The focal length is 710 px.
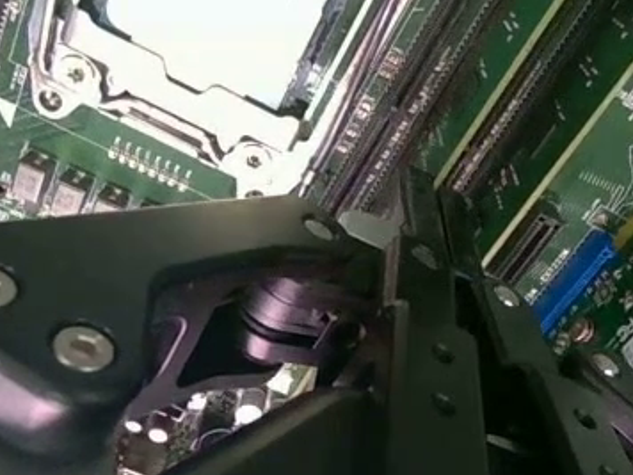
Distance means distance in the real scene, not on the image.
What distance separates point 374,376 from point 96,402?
0.036 m

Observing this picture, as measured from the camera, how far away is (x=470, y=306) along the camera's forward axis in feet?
0.414

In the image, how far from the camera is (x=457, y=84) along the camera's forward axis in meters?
0.166

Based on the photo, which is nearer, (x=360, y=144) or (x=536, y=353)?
(x=536, y=353)

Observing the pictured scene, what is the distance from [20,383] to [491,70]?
12.2 centimetres

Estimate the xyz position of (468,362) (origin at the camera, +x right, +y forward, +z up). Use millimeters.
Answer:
(21, 97, -17)

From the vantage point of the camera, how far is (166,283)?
9.1 cm

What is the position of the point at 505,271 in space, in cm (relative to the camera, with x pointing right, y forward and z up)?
(5.1, 18.8, -0.9)

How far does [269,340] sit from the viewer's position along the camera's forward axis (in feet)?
0.369

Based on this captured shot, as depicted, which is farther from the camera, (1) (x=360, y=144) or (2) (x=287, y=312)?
(1) (x=360, y=144)

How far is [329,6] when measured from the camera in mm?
156

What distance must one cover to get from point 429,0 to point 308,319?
83 mm

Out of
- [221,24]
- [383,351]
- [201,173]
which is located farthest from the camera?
[201,173]

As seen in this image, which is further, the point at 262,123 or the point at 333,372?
the point at 262,123

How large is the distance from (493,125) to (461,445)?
107 mm

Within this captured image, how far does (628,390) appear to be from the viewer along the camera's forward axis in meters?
0.115

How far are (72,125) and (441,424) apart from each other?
0.136m

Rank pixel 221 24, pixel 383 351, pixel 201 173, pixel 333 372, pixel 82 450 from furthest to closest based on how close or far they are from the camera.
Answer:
pixel 201 173, pixel 221 24, pixel 333 372, pixel 383 351, pixel 82 450

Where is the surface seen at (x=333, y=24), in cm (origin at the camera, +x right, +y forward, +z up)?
(0.4, 15.9, 4.8)

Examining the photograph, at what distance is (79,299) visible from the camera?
81 millimetres

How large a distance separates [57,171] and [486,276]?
117 mm

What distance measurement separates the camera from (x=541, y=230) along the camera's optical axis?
0.180 metres

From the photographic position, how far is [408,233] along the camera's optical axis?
0.134 m
